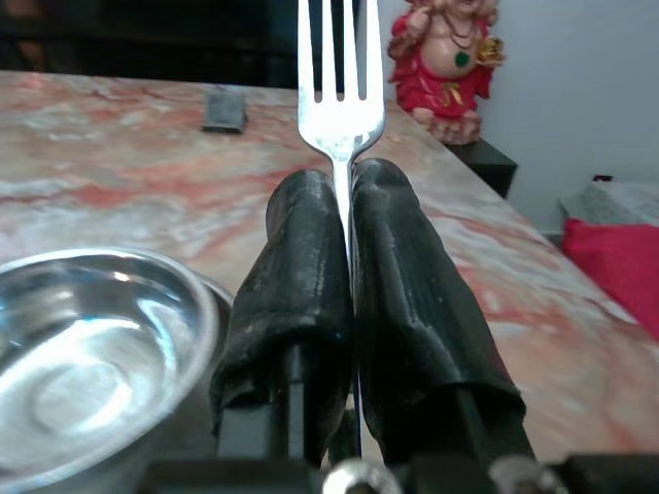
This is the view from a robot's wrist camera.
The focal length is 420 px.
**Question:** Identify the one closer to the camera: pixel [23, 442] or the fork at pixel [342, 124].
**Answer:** The fork at pixel [342, 124]

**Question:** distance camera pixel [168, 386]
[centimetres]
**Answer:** About 20.2 centimetres

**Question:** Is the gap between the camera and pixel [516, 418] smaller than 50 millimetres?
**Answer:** No

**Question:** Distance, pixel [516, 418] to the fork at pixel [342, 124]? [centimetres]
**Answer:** About 7.6 centimetres

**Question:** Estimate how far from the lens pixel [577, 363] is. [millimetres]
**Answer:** About 282 millimetres

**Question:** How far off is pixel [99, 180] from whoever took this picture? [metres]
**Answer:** About 0.428 metres

